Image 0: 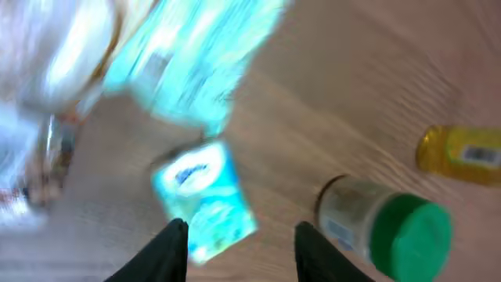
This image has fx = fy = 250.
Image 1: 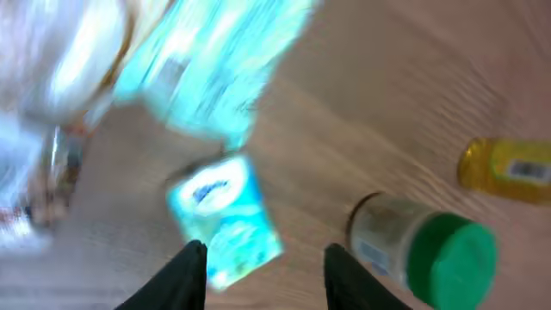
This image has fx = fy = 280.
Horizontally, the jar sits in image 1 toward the right.
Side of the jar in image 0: right.
